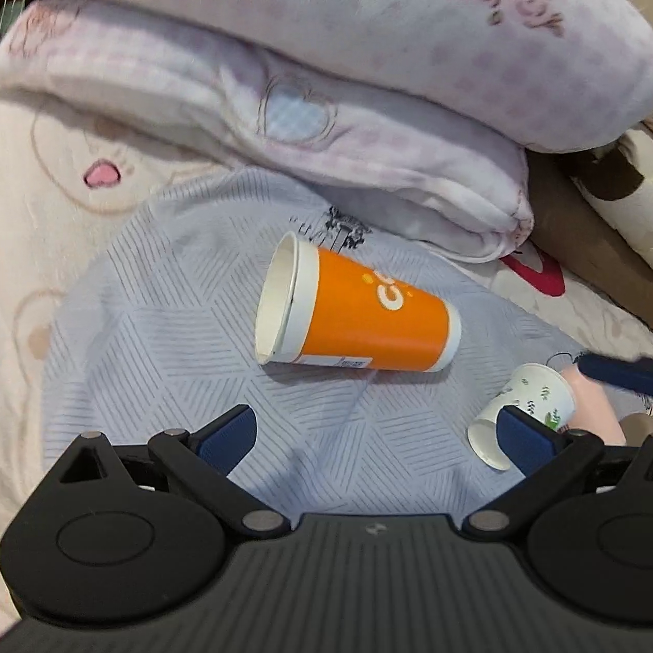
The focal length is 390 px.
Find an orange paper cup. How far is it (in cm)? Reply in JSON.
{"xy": [363, 322], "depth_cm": 24.0}
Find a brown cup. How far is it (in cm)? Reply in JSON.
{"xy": [637, 425], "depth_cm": 36.8}
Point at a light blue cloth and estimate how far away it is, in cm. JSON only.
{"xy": [172, 330], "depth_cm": 23.9}
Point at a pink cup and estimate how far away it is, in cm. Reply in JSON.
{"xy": [593, 407], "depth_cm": 33.5}
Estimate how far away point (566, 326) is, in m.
0.496
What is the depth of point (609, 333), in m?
0.553
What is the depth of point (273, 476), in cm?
22.5
